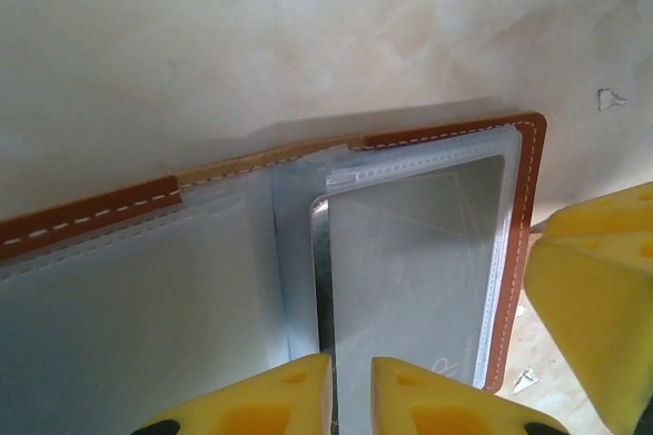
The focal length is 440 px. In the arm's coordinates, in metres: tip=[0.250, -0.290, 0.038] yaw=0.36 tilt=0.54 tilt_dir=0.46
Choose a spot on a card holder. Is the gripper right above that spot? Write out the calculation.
Card holder: pixel (151, 294)
Spot straight below the gripper: (329, 349)
Error right in the image: about -0.033 m
Error up in the image: about 0.019 m
Image right, in the arm's axes = (cos(yaw), sin(yaw)) = (cos(0.36), sin(0.36)) = (0.936, 0.352)
Image up, in the arm's axes = (-sin(yaw), cos(yaw)) = (-0.352, 0.936)
Move = error right * image right + error up * image up = -0.033 * (0.936, 0.352) + 0.019 * (-0.352, 0.936) = (-0.038, 0.006) m
Target = tip + move = (0.250, -0.290) + (-0.038, 0.006) = (0.212, -0.284) m
Length of the move = sqrt((-0.038)^2 + 0.006^2) = 0.038 m
Lined up (within 0.02 m)? 0.038 >= 0.02, so no
